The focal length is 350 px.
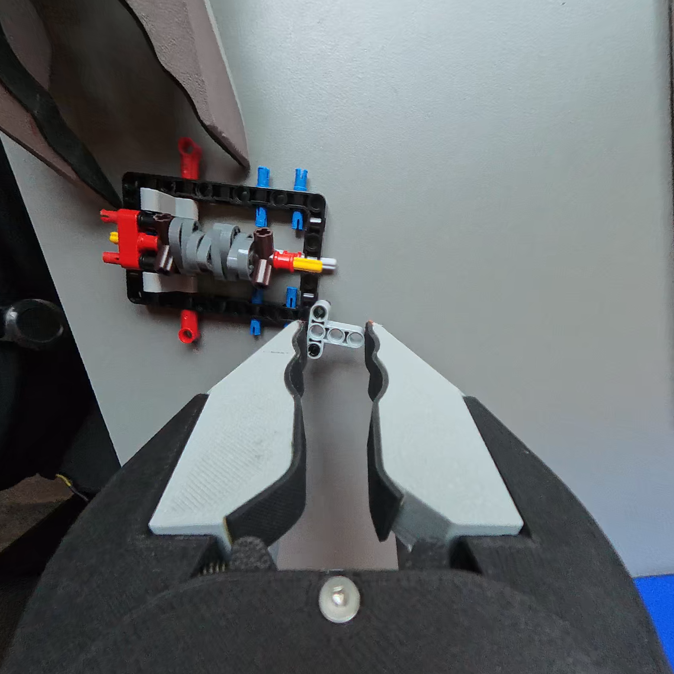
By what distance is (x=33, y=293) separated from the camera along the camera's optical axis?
8.79 inches

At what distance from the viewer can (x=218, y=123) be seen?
13.3 cm

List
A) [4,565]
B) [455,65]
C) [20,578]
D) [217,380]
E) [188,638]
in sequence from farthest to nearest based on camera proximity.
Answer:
[4,565]
[20,578]
[217,380]
[455,65]
[188,638]

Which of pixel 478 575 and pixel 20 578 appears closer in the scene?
pixel 478 575

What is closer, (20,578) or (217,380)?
(217,380)

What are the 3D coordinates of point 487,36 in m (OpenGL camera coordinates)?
(0.058, 0.113, -0.141)

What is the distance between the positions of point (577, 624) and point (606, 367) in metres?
0.142

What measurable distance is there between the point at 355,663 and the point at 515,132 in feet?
0.574

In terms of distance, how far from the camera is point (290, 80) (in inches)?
5.94

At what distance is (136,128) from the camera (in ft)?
0.529

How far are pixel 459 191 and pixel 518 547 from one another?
136 mm

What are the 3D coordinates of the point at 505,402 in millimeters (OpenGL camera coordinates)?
(81, -32, -165)

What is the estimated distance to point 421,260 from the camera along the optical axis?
15.8cm

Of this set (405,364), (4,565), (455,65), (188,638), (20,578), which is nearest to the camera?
(188,638)

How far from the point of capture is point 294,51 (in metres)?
0.149

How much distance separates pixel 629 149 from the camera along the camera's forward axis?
5.58 inches

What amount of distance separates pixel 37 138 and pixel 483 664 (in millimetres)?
189

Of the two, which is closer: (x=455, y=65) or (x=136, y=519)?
(x=136, y=519)

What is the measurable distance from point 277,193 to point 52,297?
185 mm

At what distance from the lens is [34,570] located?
324 mm

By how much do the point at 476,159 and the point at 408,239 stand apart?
0.040m

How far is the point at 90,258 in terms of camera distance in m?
0.175

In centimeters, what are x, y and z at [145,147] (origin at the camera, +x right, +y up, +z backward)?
(-8.5, 8.4, -16.2)
